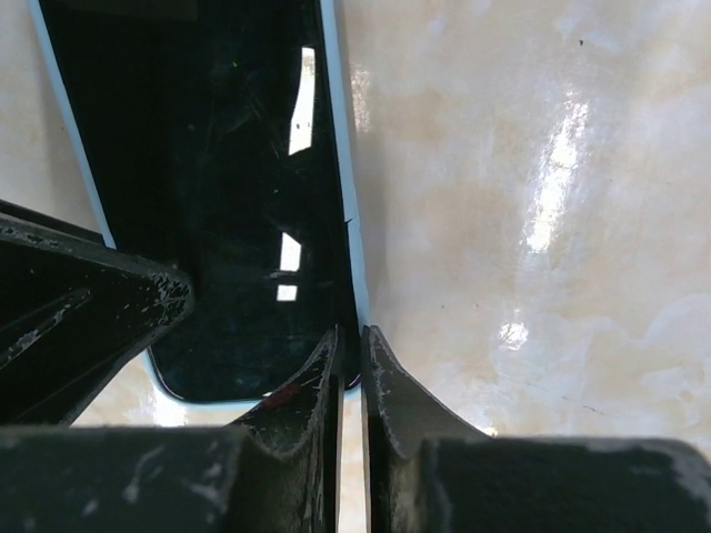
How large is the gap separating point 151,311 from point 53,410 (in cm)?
3.2

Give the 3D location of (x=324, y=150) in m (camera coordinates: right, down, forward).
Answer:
(-0.008, -0.032, 0.133)

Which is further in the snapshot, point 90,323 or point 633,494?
point 90,323

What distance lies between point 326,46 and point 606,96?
0.075 meters

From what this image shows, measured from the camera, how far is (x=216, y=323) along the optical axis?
0.503 ft

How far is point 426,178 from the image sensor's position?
13.9 centimetres

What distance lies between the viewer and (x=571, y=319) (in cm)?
15.0

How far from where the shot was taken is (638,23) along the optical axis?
0.119 metres

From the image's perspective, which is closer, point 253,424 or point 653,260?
point 253,424

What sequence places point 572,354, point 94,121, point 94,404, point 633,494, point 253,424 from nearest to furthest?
point 633,494, point 253,424, point 94,121, point 572,354, point 94,404

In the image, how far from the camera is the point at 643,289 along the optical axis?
144mm

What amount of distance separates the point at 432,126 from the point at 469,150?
0.041 feet

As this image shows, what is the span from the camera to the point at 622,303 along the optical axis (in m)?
0.146

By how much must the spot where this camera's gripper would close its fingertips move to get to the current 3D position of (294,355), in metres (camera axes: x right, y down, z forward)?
(-0.019, 0.008, 0.007)

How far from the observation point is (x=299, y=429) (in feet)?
0.243

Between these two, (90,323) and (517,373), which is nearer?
(90,323)

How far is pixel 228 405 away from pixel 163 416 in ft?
0.106

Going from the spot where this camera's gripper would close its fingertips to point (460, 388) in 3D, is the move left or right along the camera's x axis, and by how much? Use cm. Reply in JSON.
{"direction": "right", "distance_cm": 3.6}

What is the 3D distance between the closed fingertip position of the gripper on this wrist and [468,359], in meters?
0.040

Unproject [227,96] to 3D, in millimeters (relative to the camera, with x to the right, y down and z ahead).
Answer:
(-35, -46, 131)

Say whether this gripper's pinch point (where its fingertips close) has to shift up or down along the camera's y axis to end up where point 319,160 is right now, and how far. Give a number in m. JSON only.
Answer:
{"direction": "up", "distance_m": 0.051}

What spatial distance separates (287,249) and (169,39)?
6.4 cm

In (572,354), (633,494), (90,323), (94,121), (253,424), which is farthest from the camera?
(572,354)

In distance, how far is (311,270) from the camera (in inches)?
5.76

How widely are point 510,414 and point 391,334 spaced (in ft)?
0.168

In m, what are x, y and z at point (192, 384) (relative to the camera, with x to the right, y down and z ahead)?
(-0.055, 0.040, 0.162)

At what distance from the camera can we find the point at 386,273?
150 mm
